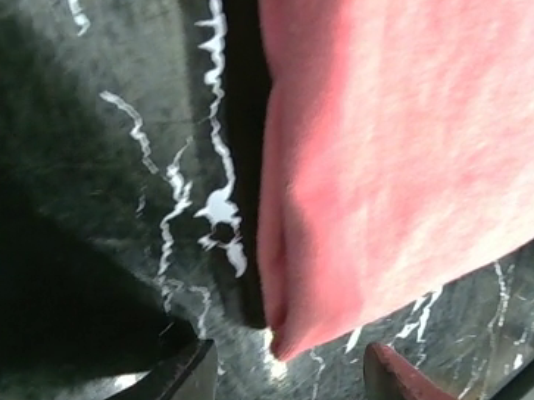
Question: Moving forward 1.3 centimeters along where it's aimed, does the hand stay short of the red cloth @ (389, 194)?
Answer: yes

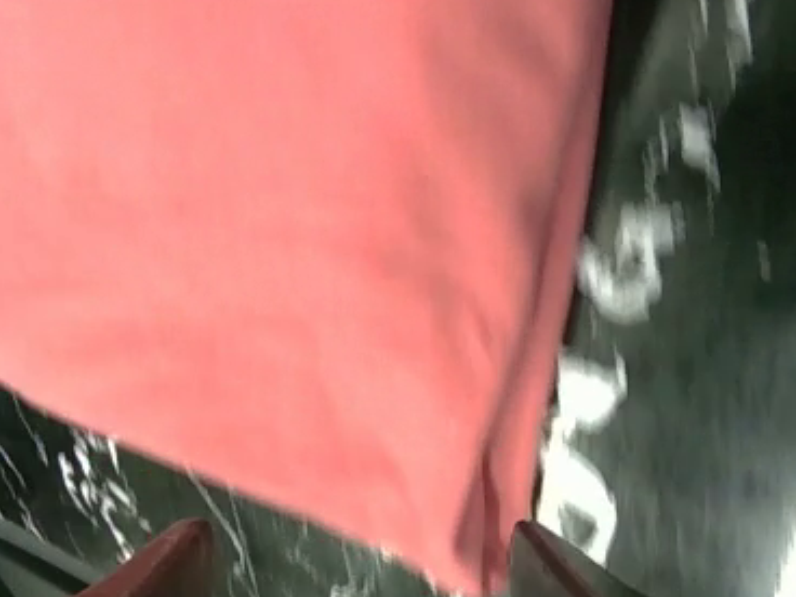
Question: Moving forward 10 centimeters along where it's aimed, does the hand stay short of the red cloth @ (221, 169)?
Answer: no

